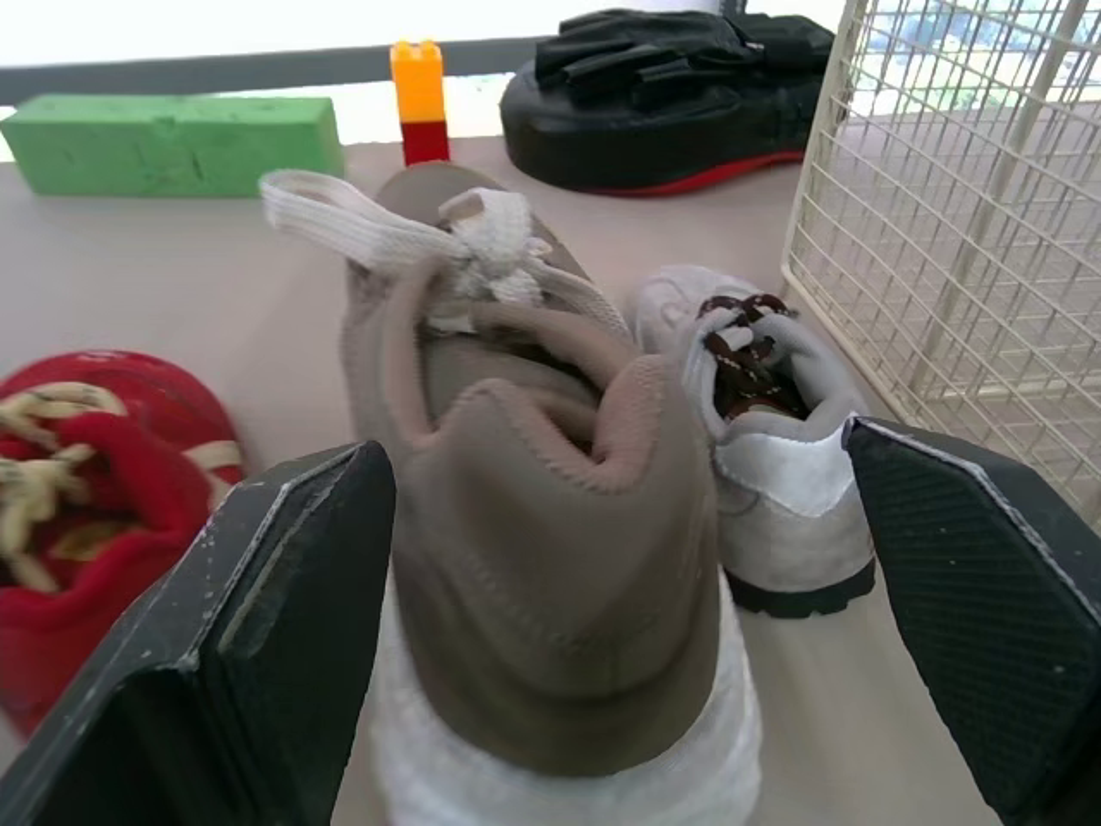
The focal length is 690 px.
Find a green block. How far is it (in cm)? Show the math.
Location: (78, 145)
Endpoints: (172, 97), (172, 195)
Size in pixels = 195 - 97 = 98 px
Real size ≈ 5.7 cm
Distance = focal length · real size / size in pixels = 690 · 5.7 / 98 = 40.1 cm
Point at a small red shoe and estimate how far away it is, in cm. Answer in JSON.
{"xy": [121, 455], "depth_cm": 16.4}
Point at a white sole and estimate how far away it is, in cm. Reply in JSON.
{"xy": [437, 778], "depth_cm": 12.8}
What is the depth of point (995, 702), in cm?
6.8
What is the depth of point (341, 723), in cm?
7.3
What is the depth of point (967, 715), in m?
0.072
